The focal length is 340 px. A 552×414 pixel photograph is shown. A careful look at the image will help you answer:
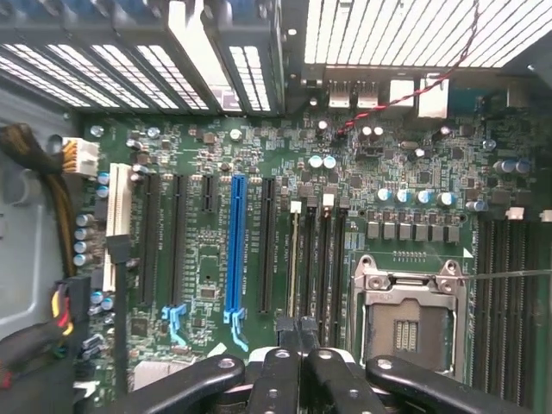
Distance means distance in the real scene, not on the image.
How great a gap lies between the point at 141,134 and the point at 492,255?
25.4cm

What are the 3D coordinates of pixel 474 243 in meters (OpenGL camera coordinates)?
(0.133, -0.022, -0.224)

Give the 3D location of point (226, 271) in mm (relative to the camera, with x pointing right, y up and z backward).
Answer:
(-33, -41, -234)

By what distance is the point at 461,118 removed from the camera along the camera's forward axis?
22.7 centimetres

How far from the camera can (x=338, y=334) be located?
22.3 cm

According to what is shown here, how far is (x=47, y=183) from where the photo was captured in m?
0.21

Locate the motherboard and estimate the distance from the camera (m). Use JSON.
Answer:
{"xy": [259, 224], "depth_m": 0.233}

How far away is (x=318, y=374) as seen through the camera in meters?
0.10

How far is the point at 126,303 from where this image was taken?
0.762 ft

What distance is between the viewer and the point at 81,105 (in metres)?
0.23

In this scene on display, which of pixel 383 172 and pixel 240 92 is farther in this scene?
pixel 383 172

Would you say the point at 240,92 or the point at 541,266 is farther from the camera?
the point at 541,266

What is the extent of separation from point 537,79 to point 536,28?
5.6cm

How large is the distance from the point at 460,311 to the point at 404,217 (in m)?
0.07

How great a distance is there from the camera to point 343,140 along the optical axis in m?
0.22

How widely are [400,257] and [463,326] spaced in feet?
0.20

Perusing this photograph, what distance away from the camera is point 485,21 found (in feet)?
0.49

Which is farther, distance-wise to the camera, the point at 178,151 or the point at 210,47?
the point at 178,151
